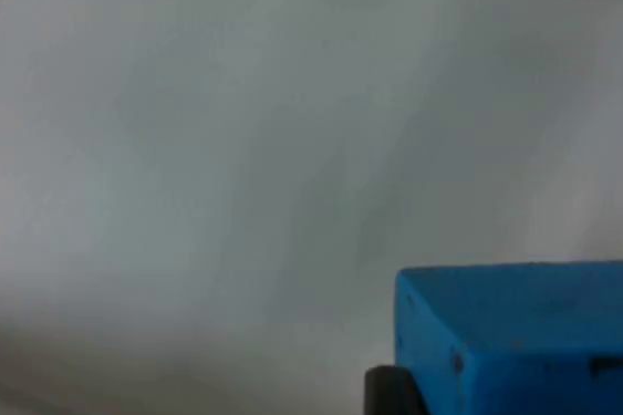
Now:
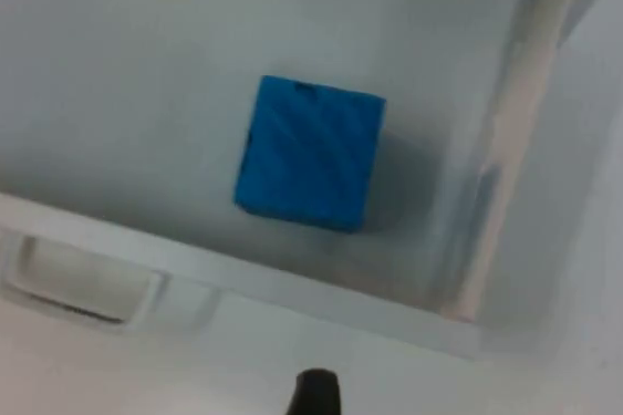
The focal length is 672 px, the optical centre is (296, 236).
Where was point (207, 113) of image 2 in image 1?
[357, 247]
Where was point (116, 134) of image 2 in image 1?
[231, 274]
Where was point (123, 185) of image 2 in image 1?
[240, 349]
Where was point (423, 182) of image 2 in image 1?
out of view
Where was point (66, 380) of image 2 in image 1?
out of view
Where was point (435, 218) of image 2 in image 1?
out of view
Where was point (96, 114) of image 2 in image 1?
[204, 244]
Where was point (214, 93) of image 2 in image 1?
[367, 218]
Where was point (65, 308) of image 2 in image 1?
out of view
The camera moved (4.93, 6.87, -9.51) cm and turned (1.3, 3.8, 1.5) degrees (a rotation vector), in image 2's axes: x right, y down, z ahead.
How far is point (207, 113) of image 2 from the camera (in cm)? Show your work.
Match in image 1: (357, 247)
Lens distortion: small
Without the rotation = (357, 247) rotated by (-1.3, -3.8, -1.5) degrees = (313, 261)
Disparity in y = 261 - 113 = 148 px
Pixels from centre = 261 - 236 = 25 px
Depth = (focal length × move down - pixels from centre × move ahead) / disparity = (672 × 6.87 - 25 × (-9.51)) / 148 = (4616.64 - (-237.75)) / 148 = 4854.39 / 148 = 32.8 cm
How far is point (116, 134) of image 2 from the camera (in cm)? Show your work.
Match in image 1: (231, 274)
Lens distortion: small
Without the rotation = (231, 274) rotated by (-1.3, -3.8, -1.5) degrees = (187, 292)
Disparity in y = 292 - 134 = 158 px
Pixels from centre = 292 - 236 = 56 px
Depth = (focal length × move down - pixels from centre × move ahead) / disparity = (672 × 6.87 - 56 × (-9.51)) / 158 = (4616.64 - (-532.56)) / 158 = 5149.2 / 158 = 32.6 cm
